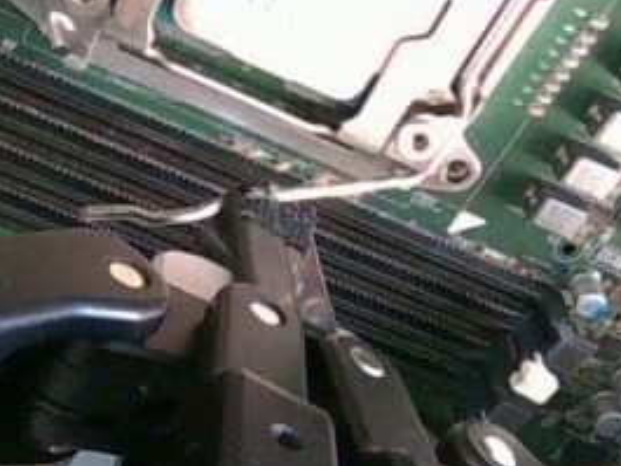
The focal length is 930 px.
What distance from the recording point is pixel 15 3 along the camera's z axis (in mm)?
174

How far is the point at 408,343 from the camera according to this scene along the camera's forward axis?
0.22m

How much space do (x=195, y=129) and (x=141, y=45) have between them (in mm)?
23

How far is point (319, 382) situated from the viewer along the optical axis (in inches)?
4.84

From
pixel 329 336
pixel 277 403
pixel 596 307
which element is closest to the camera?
pixel 277 403

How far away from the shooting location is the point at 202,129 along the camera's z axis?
0.625 feet

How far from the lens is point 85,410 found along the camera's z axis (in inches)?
4.23

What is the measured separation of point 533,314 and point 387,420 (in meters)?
0.10

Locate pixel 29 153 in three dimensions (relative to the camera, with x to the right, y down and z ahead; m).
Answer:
(-0.059, -0.017, 0.190)

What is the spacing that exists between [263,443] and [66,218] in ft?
0.40

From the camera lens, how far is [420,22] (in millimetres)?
172

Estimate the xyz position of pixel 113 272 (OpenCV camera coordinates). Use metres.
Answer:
(-0.024, 0.005, 0.111)

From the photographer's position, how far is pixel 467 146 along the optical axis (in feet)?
0.64

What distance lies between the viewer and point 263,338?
11.6cm

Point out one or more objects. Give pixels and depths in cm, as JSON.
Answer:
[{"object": "shiny metal cpu cover", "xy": [233, 85], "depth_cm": 18.3}]

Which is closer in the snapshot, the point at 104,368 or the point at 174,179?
the point at 104,368

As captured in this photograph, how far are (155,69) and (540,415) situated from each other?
128mm

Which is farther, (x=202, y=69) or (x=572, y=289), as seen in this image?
(x=572, y=289)
